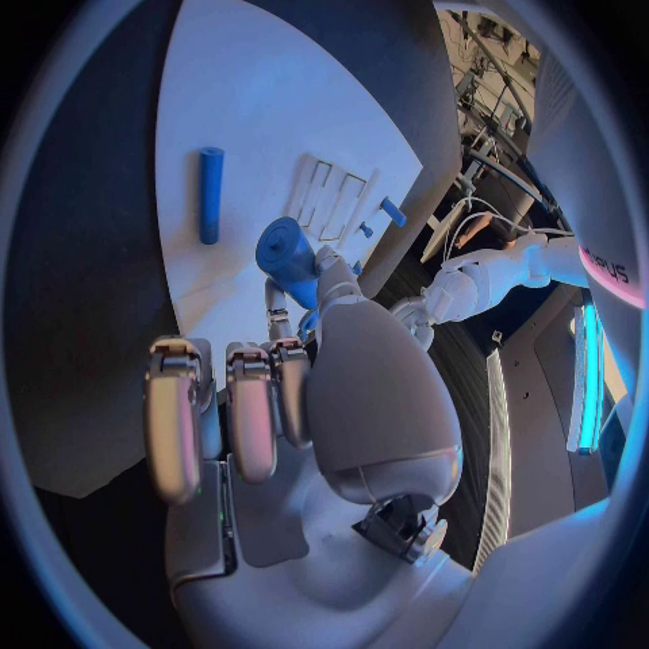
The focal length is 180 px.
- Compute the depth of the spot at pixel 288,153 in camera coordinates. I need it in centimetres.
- About 12 centimetres.
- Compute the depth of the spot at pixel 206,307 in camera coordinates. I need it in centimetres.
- About 16 centimetres.
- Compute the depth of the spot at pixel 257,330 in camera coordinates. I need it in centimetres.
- About 27 centimetres.
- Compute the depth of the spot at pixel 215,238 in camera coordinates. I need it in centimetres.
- About 12 centimetres.
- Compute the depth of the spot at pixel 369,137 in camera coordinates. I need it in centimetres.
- About 15 centimetres.
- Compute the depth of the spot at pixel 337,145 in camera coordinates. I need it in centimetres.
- About 14 centimetres.
